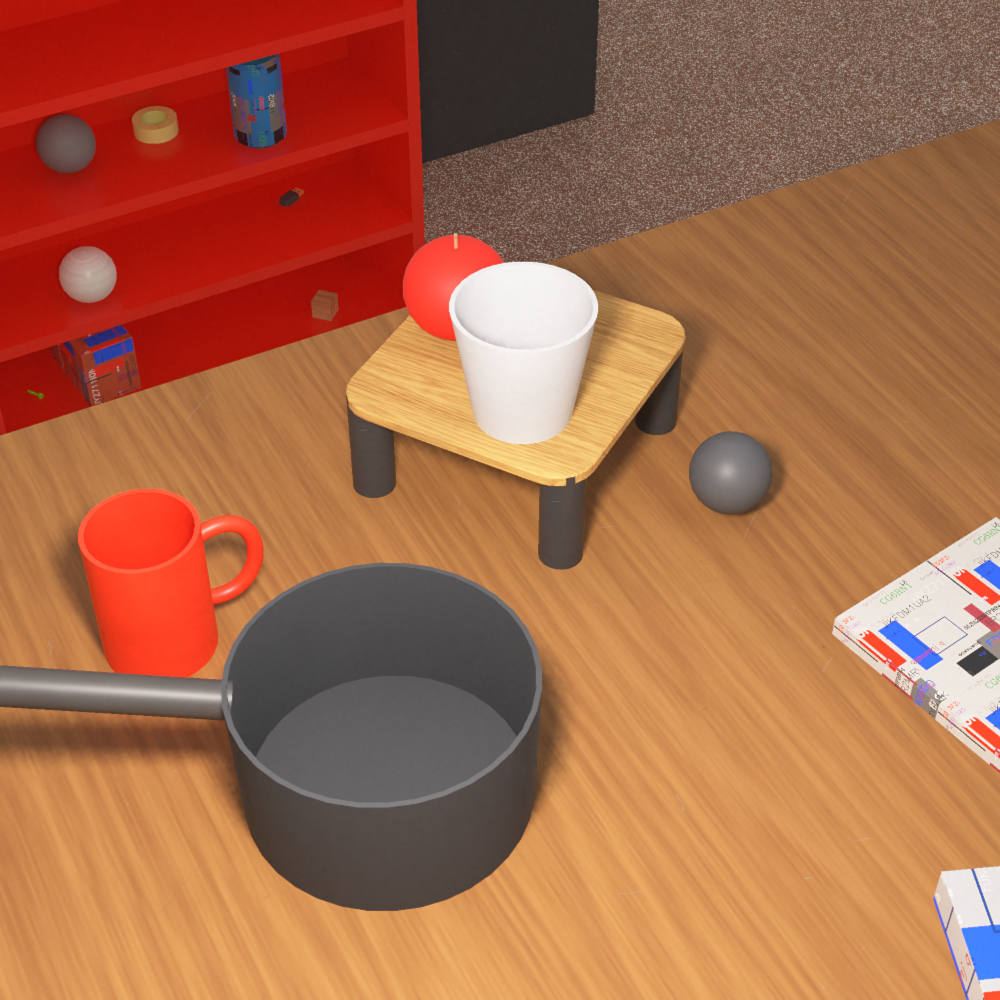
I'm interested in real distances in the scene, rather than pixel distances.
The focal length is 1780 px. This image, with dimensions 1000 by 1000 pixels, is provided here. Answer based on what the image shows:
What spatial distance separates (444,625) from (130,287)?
1.24m

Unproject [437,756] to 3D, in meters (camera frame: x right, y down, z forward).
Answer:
(-0.036, 0.147, 1.019)

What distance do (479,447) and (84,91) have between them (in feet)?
3.31

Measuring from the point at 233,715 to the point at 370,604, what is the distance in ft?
0.36

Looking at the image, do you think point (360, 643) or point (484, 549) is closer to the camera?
point (360, 643)

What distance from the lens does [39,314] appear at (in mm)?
2111

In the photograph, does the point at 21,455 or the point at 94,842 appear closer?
the point at 94,842

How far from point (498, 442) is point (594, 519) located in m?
0.10

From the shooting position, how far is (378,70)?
217.7cm

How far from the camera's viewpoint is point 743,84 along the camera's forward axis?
280.6 centimetres

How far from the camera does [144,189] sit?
6.685ft

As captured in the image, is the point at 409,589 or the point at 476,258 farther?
the point at 476,258

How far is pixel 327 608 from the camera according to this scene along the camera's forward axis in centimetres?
101.3

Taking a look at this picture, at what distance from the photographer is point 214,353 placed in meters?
2.29

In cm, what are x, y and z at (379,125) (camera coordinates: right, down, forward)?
(-14.5, -45.0, 213.6)

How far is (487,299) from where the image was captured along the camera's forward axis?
1099 mm

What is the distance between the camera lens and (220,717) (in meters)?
0.94

